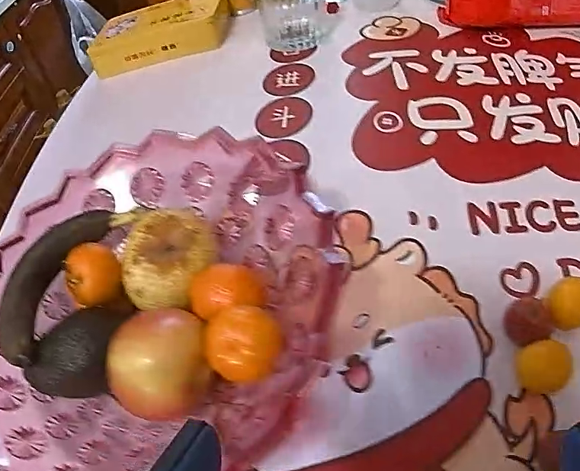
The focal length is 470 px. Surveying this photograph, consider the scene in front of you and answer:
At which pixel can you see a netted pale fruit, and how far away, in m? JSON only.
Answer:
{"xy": [168, 257], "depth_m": 0.284}

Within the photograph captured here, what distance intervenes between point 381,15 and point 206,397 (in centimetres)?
50.9

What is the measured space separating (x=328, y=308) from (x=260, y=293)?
0.053 meters

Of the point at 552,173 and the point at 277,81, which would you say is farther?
the point at 277,81

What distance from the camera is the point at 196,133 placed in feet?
1.500

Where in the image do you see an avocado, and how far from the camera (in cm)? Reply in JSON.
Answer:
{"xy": [72, 357], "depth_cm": 26.2}

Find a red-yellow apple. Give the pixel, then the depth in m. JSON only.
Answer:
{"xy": [160, 360], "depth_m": 0.235}

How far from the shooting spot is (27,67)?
1375 mm

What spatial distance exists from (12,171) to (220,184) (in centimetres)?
130.9

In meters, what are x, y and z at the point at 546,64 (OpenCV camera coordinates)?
(0.276, -0.205, 0.449)

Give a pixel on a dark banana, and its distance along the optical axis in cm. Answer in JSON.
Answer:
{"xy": [30, 288], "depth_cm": 28.7}

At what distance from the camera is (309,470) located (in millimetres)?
245

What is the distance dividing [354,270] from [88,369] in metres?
0.190

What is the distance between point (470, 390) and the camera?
0.833 feet

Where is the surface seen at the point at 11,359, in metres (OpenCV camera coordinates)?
(-0.179, 0.068, 0.249)

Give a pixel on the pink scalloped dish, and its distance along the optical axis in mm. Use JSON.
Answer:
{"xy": [30, 440], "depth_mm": 245}

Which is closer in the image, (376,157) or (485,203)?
(485,203)

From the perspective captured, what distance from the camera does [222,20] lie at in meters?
0.575

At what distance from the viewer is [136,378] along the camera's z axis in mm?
234

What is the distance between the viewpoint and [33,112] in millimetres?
1420

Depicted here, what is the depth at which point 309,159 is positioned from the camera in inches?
15.77

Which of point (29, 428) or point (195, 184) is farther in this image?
point (195, 184)
